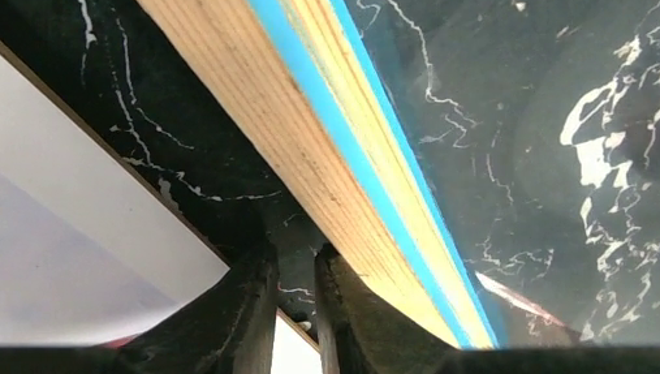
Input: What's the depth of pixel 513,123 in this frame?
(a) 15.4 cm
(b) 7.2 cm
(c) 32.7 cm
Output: a
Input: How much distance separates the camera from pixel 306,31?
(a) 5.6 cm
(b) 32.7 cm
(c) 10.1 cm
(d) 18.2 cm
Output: c
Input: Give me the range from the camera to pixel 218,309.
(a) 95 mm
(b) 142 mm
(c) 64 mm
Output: a
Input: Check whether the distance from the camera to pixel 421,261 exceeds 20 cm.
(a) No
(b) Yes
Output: a
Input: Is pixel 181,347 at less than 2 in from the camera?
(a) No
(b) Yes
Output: a
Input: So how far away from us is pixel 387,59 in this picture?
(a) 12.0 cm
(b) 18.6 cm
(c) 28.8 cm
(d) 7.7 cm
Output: a
